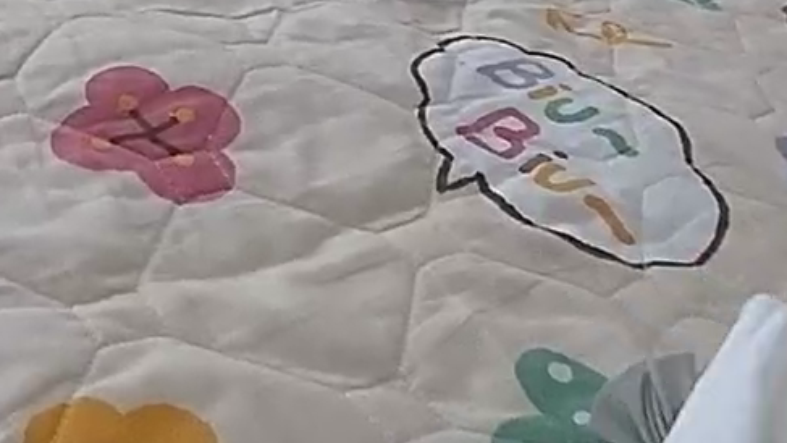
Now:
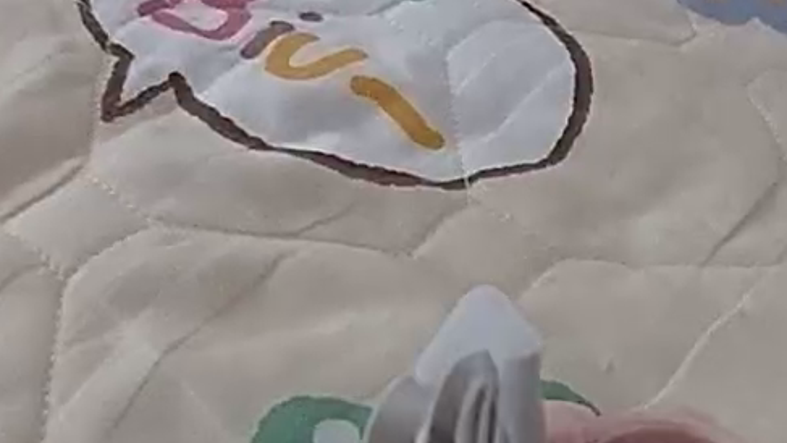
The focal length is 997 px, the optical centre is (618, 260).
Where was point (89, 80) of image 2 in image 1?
[429, 166]
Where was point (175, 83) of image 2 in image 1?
[479, 178]
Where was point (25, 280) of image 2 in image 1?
[395, 263]
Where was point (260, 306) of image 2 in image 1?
[526, 303]
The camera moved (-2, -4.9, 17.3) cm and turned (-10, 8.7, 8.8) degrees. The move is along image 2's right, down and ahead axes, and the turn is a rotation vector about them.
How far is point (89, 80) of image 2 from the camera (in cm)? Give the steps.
Match in image 1: (429, 166)
Lens distortion: too large to triangulate
Depth by eye ≈ 22.9 cm
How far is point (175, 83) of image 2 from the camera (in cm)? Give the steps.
Match in image 1: (479, 178)
Lens distortion: too large to triangulate
Depth by eye ≈ 24.0 cm
